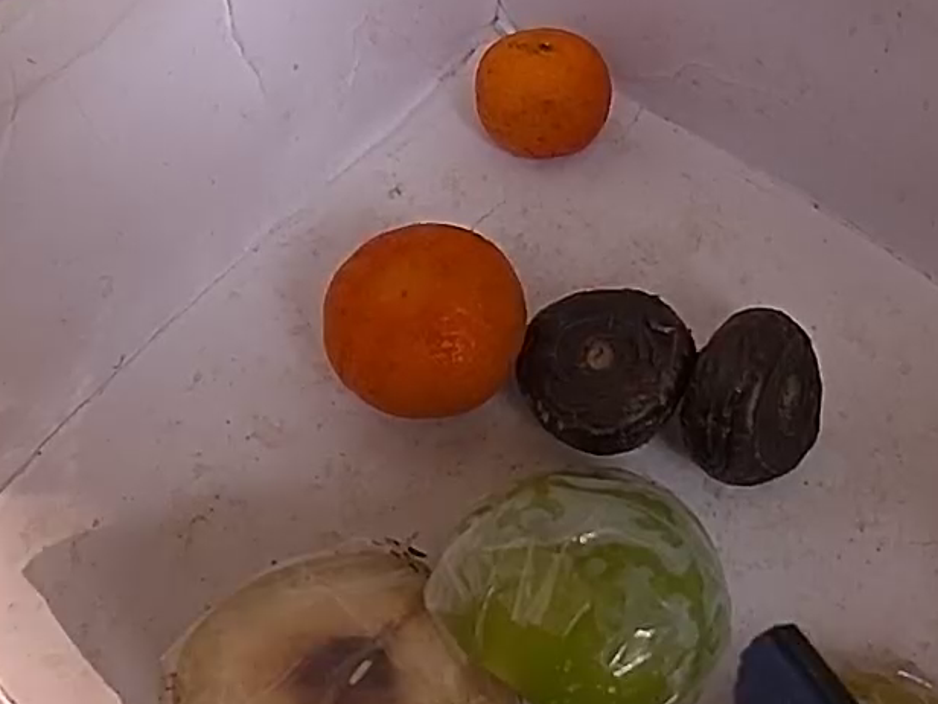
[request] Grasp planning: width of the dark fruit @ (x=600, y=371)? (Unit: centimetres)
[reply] Best guess: 3.7 centimetres.
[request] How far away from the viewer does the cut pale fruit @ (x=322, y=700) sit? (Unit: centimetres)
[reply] Depth: 16.0 centimetres.
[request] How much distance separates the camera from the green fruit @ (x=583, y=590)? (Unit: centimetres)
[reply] The camera is 14.9 centimetres from the green fruit @ (x=583, y=590).
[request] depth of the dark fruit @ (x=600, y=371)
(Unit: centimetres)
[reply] Close to 19.9 centimetres.
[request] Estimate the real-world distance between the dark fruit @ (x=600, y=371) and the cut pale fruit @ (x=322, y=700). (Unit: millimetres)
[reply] About 92 millimetres apart.
